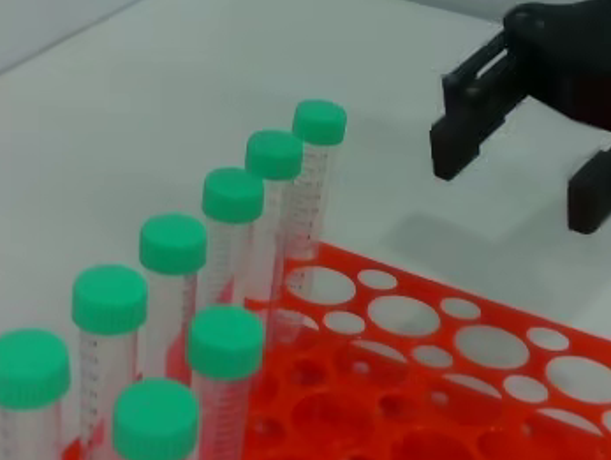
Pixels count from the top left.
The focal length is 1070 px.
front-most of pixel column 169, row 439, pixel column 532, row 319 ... pixel column 169, row 439
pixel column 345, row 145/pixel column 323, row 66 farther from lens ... pixel column 323, row 66
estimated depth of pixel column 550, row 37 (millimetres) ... 413
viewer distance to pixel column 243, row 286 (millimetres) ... 381
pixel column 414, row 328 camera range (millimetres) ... 500
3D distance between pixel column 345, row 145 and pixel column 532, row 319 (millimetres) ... 267
